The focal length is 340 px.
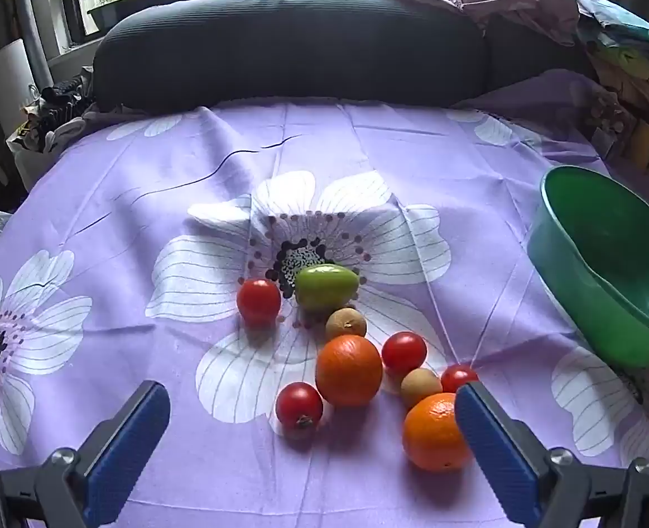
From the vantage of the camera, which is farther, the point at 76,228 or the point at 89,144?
the point at 89,144

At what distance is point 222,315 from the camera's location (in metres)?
0.227

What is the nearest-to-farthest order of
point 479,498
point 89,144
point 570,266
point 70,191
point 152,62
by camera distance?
1. point 479,498
2. point 570,266
3. point 70,191
4. point 89,144
5. point 152,62

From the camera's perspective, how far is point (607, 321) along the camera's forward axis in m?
0.168

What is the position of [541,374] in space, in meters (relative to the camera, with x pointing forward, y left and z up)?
(0.184, -0.143, -0.070)

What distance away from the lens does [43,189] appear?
1.192 feet

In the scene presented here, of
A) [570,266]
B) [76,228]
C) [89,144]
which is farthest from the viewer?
[89,144]

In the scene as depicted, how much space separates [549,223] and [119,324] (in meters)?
0.318

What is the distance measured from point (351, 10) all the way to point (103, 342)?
1.964 ft

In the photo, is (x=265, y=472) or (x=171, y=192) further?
(x=171, y=192)

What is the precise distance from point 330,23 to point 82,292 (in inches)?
21.20

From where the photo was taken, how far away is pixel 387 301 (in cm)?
24.7

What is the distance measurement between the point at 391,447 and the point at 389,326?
0.089m

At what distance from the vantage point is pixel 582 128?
19.54 inches

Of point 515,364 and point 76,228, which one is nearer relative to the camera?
point 515,364

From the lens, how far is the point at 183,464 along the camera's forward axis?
148 millimetres

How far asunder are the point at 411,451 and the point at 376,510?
3.6 centimetres

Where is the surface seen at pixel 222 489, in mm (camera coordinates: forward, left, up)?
(142, 52, -114)

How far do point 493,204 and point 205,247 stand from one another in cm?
28.6

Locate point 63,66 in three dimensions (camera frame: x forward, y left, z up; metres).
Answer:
(0.775, 0.887, 0.708)

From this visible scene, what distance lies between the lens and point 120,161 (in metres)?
0.393

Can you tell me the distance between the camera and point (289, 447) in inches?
6.68

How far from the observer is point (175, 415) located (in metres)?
0.165
